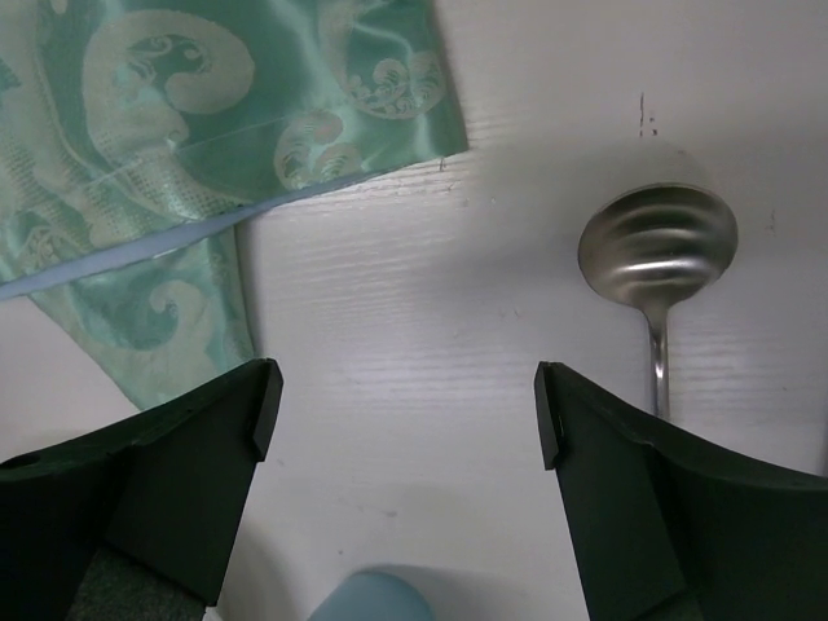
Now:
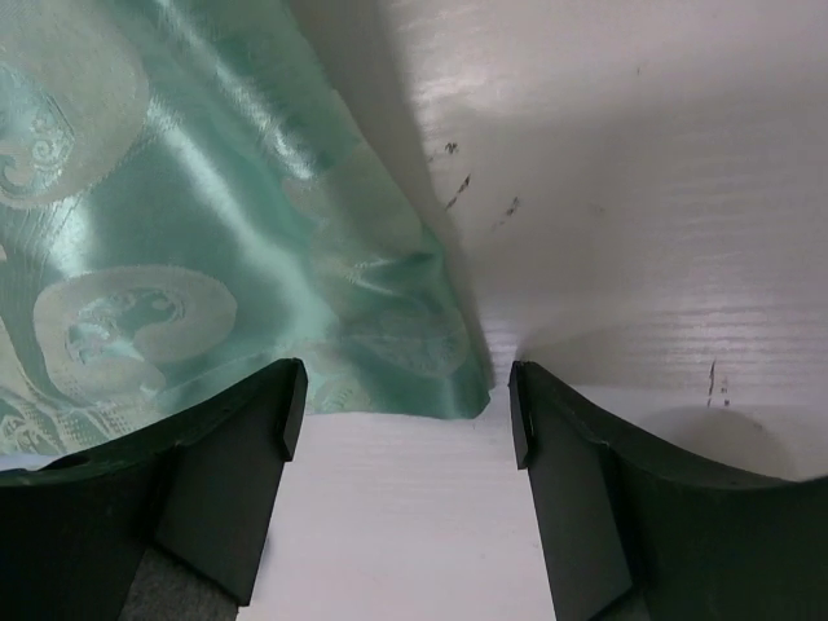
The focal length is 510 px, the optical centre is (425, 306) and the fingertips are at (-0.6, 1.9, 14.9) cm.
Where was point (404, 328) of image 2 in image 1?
[392, 77]
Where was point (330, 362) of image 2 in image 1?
[329, 131]
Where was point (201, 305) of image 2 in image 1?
[225, 62]
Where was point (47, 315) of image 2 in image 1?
[96, 55]
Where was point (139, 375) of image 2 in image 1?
[166, 125]
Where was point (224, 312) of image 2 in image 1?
[243, 72]
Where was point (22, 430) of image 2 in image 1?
[46, 238]
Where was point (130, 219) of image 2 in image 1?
out of view
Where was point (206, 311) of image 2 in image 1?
[229, 68]
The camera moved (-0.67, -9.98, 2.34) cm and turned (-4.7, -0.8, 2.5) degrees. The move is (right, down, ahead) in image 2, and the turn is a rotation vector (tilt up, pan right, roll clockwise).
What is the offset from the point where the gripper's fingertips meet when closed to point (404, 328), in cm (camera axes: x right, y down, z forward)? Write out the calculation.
Match in image 1: (392, 77)
Lens distortion: small
Without the rotation = (392, 77) rotated by (4.7, 0.8, -2.5) degrees = (387, 27)
Disparity in y = 27 - 328 = -301 px
Pixels from centre = 27 - 306 = -279 px
Depth = (focal length · move down - pixels from centre · move ahead) / disparity = (510 · (-9.98) - (-279) · 2.34) / (-301) = (-5089.8 - (-652.86)) / (-301) = -4436.94 / (-301) = 14.7 cm
Right of the camera = (x - centre x) · depth / focal length = (404 - 425) · 14.7 / 510 = -0.6 cm
Down from the camera = (y - centre y) · depth / focal length = (328 - 306) · 14.7 / 510 = 0.6 cm
From the fingertips = (right, down, depth) - fingertips = (-0.6, 0.6, 14.7) - (-0.6, 1.9, 14.9) = (0.0, -1.3, -0.2) cm
Is that point where the fingertips would close? maybe
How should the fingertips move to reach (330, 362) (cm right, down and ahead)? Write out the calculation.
Match in image 1: (329, 131)
Lens distortion: small
Without the rotation = (329, 131) rotated by (4.7, 0.8, -2.5) degrees = (325, 88)
Disparity in y = 88 - 362 = -274 px
Pixels from centre = 88 - 306 = -218 px
Depth = (focal length · move down - pixels from centre · move ahead) / disparity = (510 · (-9.98) - (-218) · 2.34) / (-274) = (-5089.8 - (-510.12)) / (-274) = -4579.68 / (-274) = 16.7 cm
Right of the camera = (x - centre x) · depth / focal length = (330 - 425) · 16.7 / 510 = -3.1 cm
Down from the camera = (y - centre y) · depth / focal length = (362 - 306) · 16.7 / 510 = 1.8 cm
From the fingertips = (right, down, depth) - fingertips = (-3.1, 1.8, 16.7) - (-0.6, 1.9, 14.9) = (-2.5, -0.1, 1.8) cm
Is that point where the fingertips would close? maybe
